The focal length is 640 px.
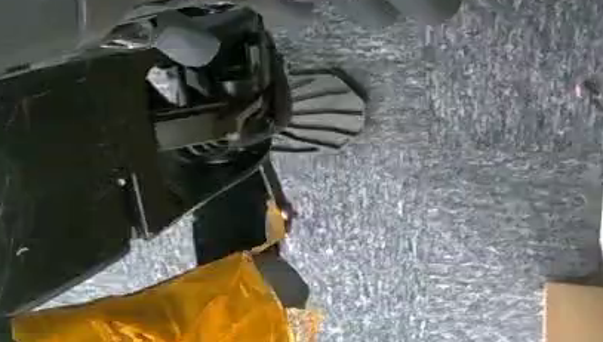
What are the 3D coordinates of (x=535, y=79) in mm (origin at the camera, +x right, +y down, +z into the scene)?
(248, -97, 676)

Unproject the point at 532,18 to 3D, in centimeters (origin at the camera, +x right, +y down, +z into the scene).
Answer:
(23.4, -15.5, 64.9)

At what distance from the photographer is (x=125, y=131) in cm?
27.5

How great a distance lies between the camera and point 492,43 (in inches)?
26.49

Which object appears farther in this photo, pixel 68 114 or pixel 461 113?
pixel 461 113

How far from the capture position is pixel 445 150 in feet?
2.442

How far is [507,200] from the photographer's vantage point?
0.752 metres

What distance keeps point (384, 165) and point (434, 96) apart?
4.24 inches

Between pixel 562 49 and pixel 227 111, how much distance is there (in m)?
0.472

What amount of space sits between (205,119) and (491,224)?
556 millimetres

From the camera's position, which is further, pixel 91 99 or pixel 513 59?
pixel 513 59

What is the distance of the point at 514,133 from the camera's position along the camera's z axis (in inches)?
28.00

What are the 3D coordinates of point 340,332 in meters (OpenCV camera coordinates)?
(0.056, 0.237, 0.924)

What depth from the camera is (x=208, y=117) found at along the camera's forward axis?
0.300 metres

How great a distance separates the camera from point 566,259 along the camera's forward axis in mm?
767

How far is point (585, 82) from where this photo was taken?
2.168 ft

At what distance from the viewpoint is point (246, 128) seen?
0.319 metres

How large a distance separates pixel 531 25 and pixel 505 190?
19.5 cm

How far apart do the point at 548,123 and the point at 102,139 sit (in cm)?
55.7

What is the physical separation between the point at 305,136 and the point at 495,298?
1.074 feet

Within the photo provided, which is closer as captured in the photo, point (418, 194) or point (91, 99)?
point (91, 99)
